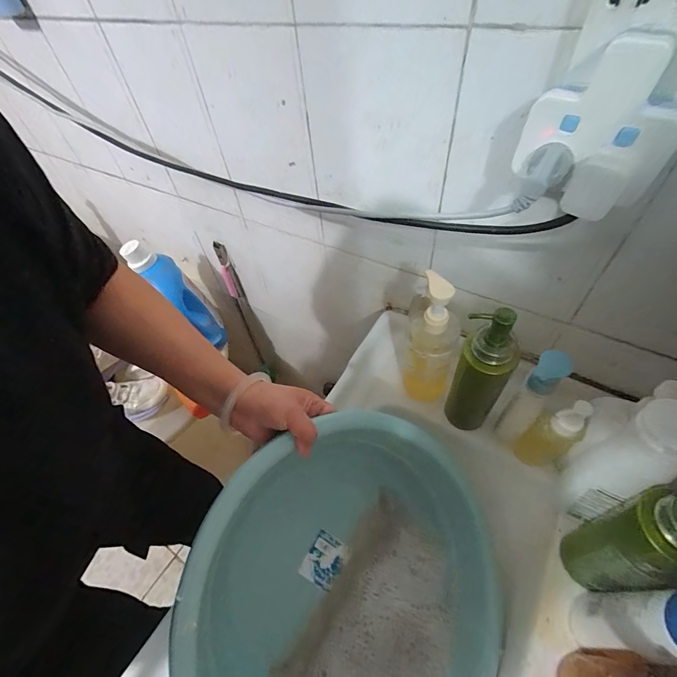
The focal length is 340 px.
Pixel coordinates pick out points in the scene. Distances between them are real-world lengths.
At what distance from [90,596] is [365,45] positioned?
2.855ft

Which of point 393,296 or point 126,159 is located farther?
point 126,159

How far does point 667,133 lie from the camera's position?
0.25 meters

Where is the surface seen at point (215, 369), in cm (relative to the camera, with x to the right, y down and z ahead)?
(-13.3, 3.4, 37.2)

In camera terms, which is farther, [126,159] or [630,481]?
[126,159]

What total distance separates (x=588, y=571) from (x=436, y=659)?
0.660 ft

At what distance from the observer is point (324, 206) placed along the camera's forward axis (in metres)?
0.45

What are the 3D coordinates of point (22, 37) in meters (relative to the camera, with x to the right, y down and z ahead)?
(-0.613, -0.585, 0.667)

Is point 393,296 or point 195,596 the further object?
point 393,296

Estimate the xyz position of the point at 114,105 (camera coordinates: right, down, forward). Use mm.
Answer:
(-441, -458, 676)

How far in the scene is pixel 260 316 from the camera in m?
0.97

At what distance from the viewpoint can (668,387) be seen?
327mm

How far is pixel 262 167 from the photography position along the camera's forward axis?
1.921ft

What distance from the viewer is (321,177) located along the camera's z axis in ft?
1.71

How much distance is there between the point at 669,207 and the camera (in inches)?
12.75

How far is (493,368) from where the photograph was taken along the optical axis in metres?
0.38

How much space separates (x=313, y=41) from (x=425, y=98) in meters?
0.15

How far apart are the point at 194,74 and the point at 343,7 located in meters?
0.26

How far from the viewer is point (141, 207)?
0.92m

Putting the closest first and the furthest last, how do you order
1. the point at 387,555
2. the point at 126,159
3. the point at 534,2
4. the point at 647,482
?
the point at 534,2
the point at 647,482
the point at 387,555
the point at 126,159

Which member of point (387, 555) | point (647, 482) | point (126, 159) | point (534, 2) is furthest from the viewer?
point (126, 159)

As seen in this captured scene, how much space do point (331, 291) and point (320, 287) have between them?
0.098 ft

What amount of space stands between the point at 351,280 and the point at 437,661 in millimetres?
558
